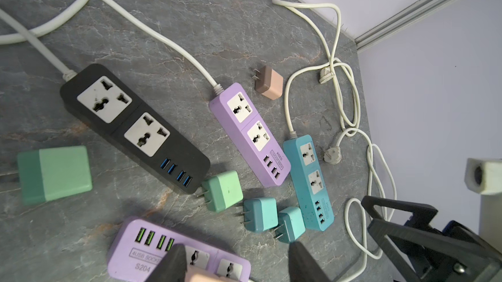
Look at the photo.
Cropping steadily from the left border, which object starts losing pixels first: the green plug at (54, 170) or the teal plug at (260, 208)?
the green plug
If a robot told to pick up whichever of the purple plastic power strip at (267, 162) or the green plug at (54, 170) is on the right grabbed the wrong one, which did it grab?
the green plug
If the arm jogs its gripper a bit to the right in the camera image, does that move it toward or away from the purple plastic power strip?
toward
Moving your eyes upward from the bottom of the picture, which do you hit first: the teal plug at (260, 208) or the purple plastic power strip?
the teal plug
